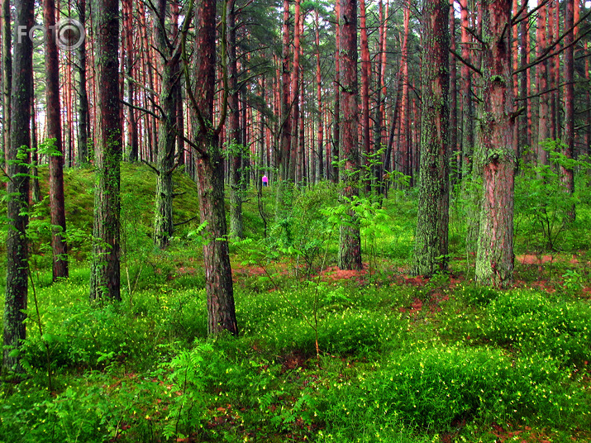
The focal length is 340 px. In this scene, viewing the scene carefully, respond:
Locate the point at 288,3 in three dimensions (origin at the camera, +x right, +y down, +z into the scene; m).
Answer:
(-0.38, -10.99, 17.19)

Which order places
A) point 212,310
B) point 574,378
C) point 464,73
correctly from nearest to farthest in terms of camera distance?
point 574,378, point 212,310, point 464,73

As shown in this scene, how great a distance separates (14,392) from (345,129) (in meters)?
9.00

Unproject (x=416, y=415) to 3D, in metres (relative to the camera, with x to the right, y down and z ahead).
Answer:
(1.26, 2.03, 3.56)

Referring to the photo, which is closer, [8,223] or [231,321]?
[8,223]

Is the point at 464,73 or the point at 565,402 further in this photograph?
the point at 464,73

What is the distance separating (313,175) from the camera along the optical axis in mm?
48000

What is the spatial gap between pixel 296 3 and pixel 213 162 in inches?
651

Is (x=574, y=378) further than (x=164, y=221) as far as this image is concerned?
No

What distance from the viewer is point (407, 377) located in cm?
385

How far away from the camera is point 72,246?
11117 mm

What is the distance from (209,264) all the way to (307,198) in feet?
11.8

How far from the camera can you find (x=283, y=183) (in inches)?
535

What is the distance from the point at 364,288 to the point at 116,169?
5.81 metres

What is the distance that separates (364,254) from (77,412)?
1042cm

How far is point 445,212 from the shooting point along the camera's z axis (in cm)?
829

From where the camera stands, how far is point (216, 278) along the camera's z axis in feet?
17.5

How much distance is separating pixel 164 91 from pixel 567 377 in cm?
1175

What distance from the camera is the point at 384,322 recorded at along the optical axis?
555 cm

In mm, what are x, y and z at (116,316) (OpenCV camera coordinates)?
(-2810, 1489, 5359)

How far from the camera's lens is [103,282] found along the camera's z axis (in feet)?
22.4

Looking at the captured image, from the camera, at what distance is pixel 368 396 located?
380 centimetres

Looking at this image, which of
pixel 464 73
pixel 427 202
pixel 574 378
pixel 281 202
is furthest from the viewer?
pixel 464 73
